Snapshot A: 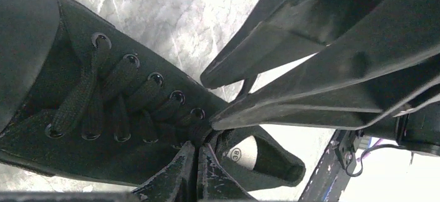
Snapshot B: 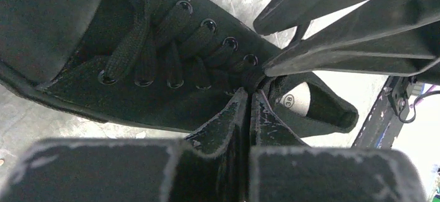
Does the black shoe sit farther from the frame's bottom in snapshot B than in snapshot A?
yes
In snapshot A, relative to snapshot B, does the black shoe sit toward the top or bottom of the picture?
bottom
